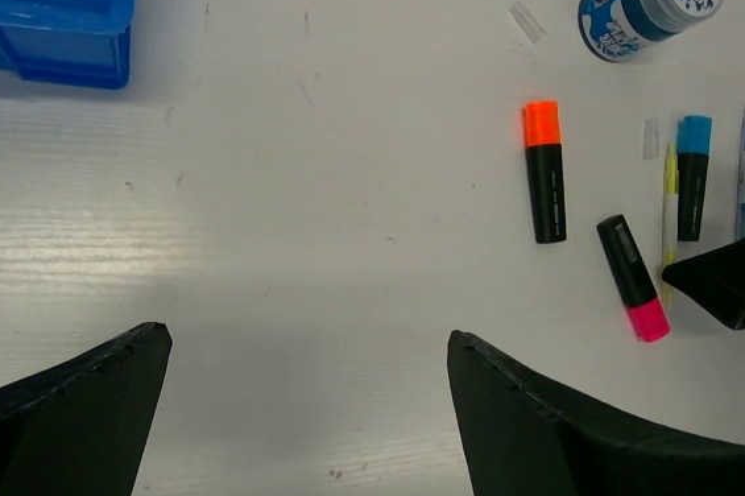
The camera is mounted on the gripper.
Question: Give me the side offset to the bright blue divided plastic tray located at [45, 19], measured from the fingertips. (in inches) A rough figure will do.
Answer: left: 4

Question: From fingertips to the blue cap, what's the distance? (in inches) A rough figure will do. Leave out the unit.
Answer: 18

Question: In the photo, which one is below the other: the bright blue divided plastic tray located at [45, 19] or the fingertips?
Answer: the fingertips

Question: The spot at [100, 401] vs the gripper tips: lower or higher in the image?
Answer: lower

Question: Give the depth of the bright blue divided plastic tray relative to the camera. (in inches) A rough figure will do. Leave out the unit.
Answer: 8

